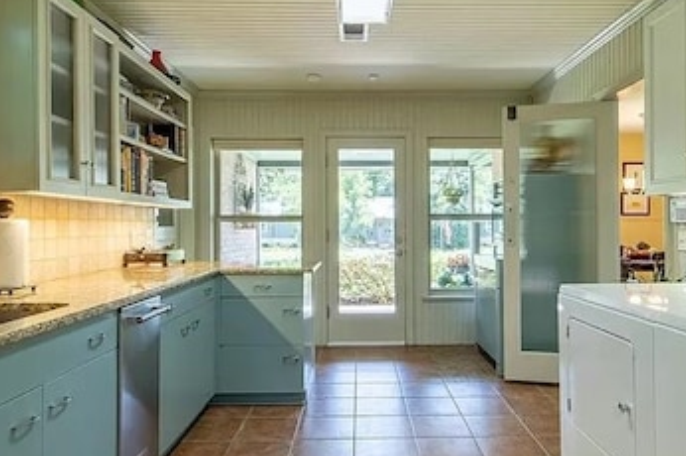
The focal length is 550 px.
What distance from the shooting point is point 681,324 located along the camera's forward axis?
147 cm

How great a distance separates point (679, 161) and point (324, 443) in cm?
220

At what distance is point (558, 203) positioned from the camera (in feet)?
12.9

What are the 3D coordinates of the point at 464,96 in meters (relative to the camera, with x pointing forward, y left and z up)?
(5.14, -1.17, 1.26)

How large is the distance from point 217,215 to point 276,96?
1.26 metres

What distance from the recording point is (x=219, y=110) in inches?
206

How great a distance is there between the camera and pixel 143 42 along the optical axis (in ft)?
12.8

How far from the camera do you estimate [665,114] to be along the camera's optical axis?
2.28m

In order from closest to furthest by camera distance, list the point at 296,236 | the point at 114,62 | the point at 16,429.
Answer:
the point at 16,429 < the point at 114,62 < the point at 296,236

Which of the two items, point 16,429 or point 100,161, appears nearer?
point 16,429

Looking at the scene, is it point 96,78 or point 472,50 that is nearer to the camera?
point 96,78

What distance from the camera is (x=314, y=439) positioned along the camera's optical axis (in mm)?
3032

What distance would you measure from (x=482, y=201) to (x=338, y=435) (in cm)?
292

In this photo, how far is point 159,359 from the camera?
8.56ft

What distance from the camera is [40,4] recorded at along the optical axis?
7.38 feet

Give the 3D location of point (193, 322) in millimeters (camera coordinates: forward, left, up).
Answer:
(3095, 816, -515)

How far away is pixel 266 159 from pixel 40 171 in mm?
3129

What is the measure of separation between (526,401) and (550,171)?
1.63 metres

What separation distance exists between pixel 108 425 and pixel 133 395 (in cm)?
22

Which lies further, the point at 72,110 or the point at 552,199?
the point at 552,199

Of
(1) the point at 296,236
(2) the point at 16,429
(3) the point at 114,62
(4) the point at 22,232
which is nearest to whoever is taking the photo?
(2) the point at 16,429

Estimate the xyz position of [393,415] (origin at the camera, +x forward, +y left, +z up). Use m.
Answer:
(3.35, -0.32, -1.13)

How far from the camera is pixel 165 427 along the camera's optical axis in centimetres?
270
